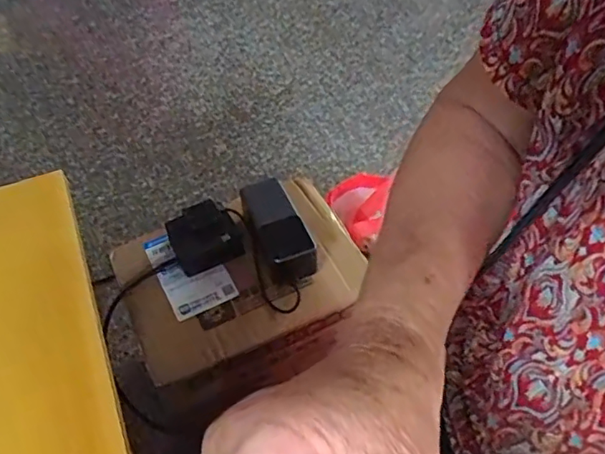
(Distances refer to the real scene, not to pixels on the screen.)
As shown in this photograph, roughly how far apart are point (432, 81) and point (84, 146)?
78.4cm

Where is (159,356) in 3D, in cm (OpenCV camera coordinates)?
(-15.5, 14.0, 60.2)

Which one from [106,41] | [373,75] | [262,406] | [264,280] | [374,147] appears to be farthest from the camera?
[106,41]

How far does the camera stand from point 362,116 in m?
1.23

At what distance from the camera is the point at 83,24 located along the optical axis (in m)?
1.50

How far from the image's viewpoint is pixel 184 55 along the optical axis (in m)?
1.38

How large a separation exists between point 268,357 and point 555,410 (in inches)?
15.60

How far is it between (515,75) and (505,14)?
3.3 cm

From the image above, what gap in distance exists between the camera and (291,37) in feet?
4.67

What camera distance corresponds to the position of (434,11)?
58.19 inches

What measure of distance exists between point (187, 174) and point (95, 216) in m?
0.20

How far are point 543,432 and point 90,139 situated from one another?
1125mm

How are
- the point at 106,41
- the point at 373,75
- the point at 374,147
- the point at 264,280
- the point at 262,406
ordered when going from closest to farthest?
the point at 262,406
the point at 264,280
the point at 374,147
the point at 373,75
the point at 106,41

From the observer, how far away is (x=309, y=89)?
4.265 ft

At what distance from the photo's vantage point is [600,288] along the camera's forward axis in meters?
0.25

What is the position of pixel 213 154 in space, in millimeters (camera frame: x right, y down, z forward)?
(-186, -152, 1169)

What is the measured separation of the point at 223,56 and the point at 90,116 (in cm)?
34.8

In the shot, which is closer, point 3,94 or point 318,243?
point 318,243

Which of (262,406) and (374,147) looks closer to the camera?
(262,406)

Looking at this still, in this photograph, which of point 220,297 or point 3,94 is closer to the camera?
point 220,297

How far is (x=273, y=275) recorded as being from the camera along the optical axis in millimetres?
641

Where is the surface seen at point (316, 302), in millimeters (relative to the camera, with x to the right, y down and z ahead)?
(16, 86, 643)

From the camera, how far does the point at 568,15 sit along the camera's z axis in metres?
0.25
